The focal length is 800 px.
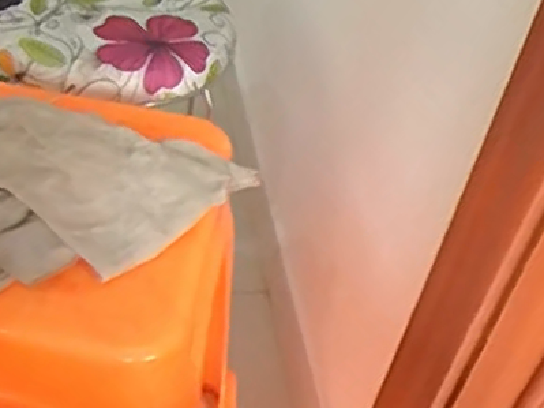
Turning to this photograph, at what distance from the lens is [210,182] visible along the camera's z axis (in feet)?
1.986

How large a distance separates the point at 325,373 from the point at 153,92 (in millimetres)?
377

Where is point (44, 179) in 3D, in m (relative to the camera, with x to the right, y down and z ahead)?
(-0.161, -0.017, 0.552)

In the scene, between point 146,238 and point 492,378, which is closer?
point 146,238

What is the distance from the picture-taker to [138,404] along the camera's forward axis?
55.4cm

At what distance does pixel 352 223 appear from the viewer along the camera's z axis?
0.880 meters

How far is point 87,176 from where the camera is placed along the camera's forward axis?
0.567 metres

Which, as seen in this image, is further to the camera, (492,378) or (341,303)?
(341,303)

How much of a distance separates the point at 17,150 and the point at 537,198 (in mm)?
353

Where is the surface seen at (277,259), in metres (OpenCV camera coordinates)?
(0.007, 0.078, 1.129)

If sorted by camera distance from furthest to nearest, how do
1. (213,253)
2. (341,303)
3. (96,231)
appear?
(341,303)
(213,253)
(96,231)

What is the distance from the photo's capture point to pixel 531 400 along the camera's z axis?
648 millimetres

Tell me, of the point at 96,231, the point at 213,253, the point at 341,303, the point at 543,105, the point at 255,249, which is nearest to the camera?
the point at 543,105

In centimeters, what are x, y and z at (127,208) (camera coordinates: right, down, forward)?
(-10.5, 0.3, 57.1)

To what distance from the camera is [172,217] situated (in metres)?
0.591

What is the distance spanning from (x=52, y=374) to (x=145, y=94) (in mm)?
337

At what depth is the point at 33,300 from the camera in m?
0.534

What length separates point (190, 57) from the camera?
2.659 feet

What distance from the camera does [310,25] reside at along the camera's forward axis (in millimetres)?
1067

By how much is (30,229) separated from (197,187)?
13.0 cm

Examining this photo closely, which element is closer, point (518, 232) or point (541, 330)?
point (518, 232)

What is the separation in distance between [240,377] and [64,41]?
558mm

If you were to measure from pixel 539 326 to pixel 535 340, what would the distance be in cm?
1.3
